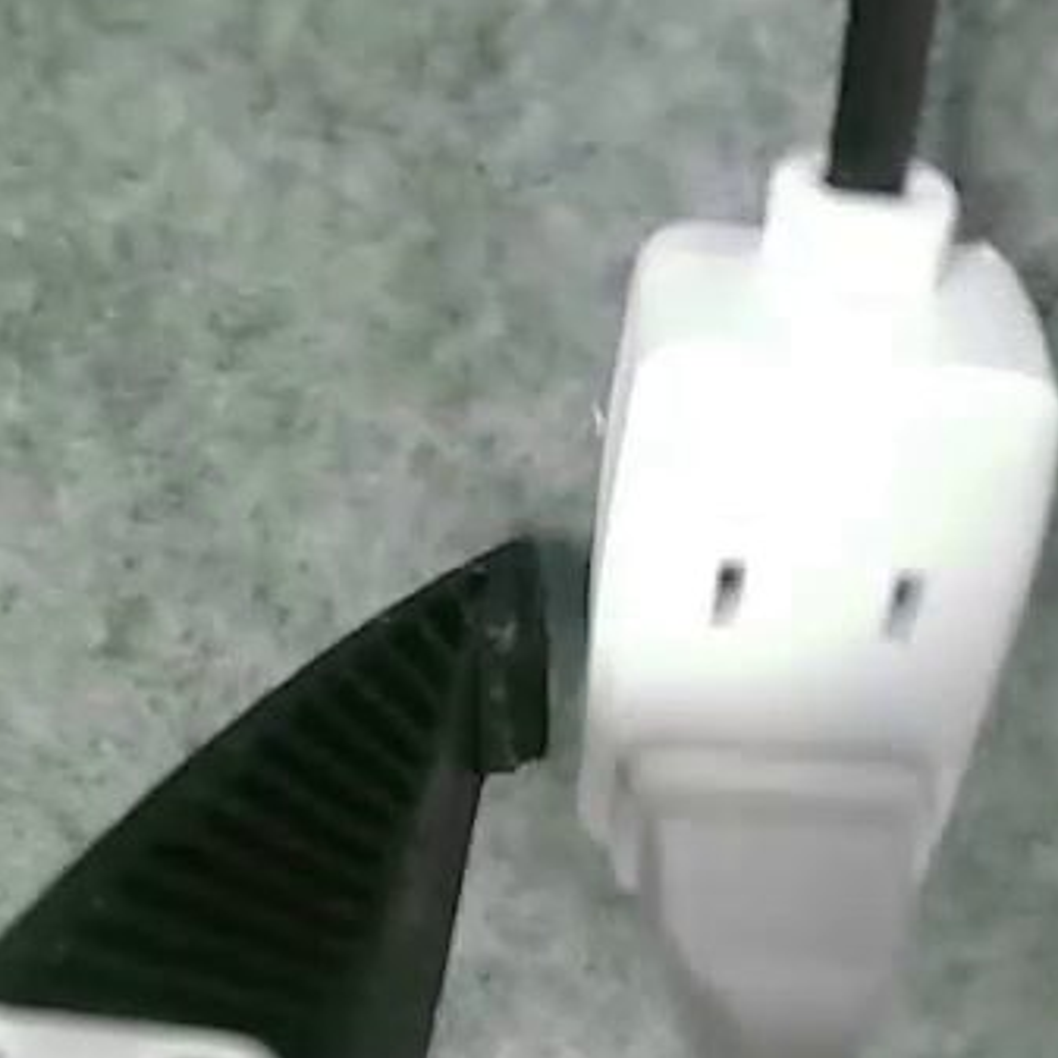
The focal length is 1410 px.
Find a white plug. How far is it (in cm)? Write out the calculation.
Pixel: (833, 415)
Opposite edges: (592, 594), (1000, 666)
Span in pixels = √((1000 − 592)² + (666 − 594)²) = 414 px
Real span ≈ 3.0 cm
Distance = focal length × real span ÷ span in pixels = 1410 × 3.0 ÷ 414 = 10.2 cm
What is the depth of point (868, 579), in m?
0.099
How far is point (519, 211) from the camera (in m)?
0.112
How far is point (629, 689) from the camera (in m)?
0.103
